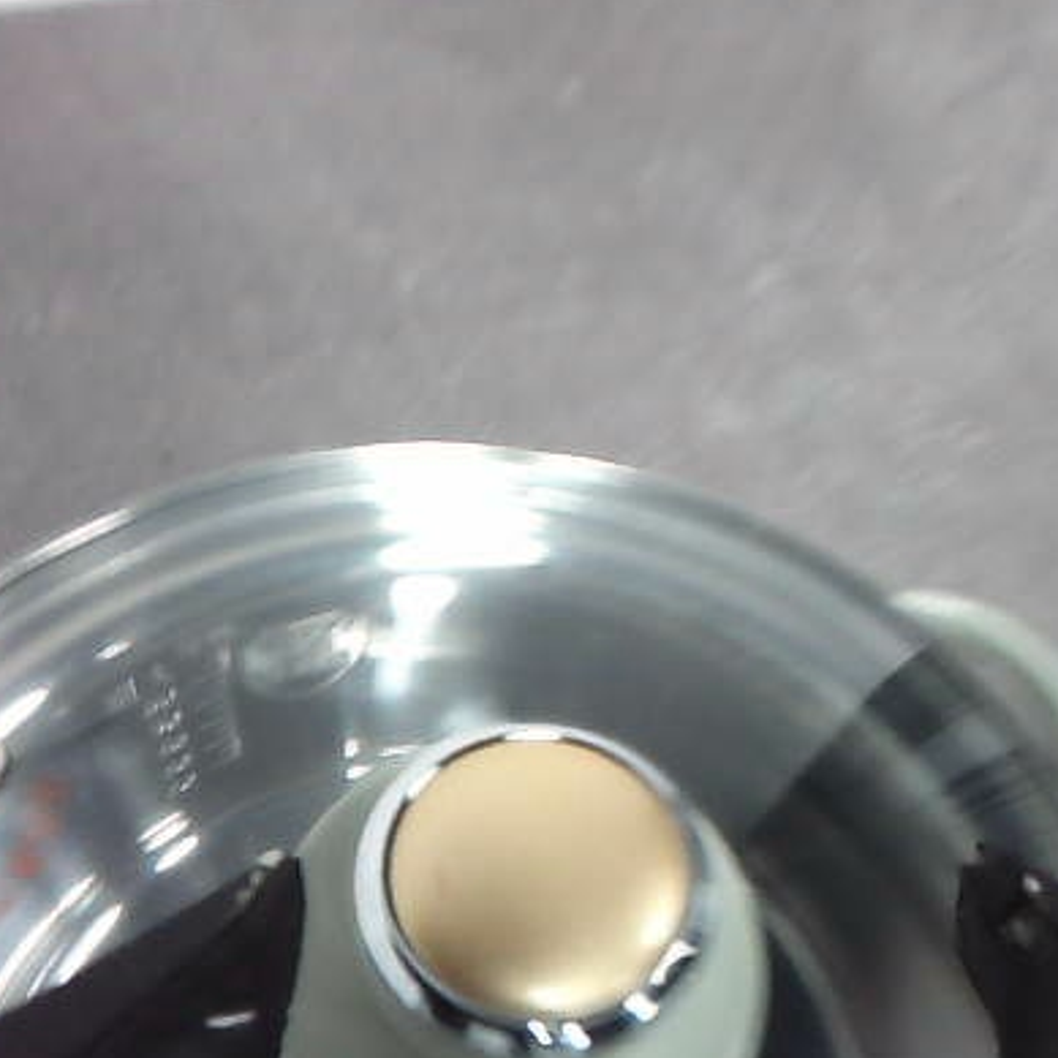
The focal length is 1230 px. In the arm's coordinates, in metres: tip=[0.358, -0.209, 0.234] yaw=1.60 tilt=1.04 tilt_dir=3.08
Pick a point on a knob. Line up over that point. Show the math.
Knob: at (537, 939)
Going straight down, the gripper lands at: (600, 992)
Gap right in the picture ≈ -0.008 m
Gap up in the picture ≈ 0.006 m
Picture right, in the arm's axes = (cos(yaw), sin(yaw)) = (cos(1.60), sin(1.60)) = (-0.029, 1.000)
Picture up, in the arm's axes = (-sin(yaw), cos(yaw)) = (-1.000, -0.029)
Move = gap right × picture right + gap up × picture up = -0.008 × (-0.029, 1.000) + 0.006 × (-1.000, -0.029) = (-0.006, -0.008) m
New position = tip + move = (0.358, -0.209) + (-0.006, -0.008) = (0.352, -0.217) m
Length of the move = √((-0.006)² + (-0.008)²) = 0.010 m
Lined up to begin with (within 0.02 m)? 0.010 < 0.02, so yes
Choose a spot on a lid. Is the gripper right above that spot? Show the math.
Lid: at (153, 694)
Going straight down, the gripper lands at: (600, 992)
Gap right in the picture ≈ -0.082 m
Gap up in the picture ≈ 0.083 m
Picture right, in the arm's axes = (cos(yaw), sin(yaw)) = (cos(1.60), sin(1.60)) = (-0.029, 1.000)
Picture up, in the arm's axes = (-sin(yaw), cos(yaw)) = (-1.000, -0.029)
Move = gap right × picture right + gap up × picture up = -0.082 × (-0.029, 1.000) + 0.083 × (-1.000, -0.029) = (-0.081, -0.084) m
New position = tip + move = (0.358, -0.209) + (-0.081, -0.084) = (0.277, -0.293) m
Length of the move = √((-0.081)² + (-0.084)²) = 0.117 m
Lined up (within 0.02 m)? 0.117 ≥ 0.02, so no
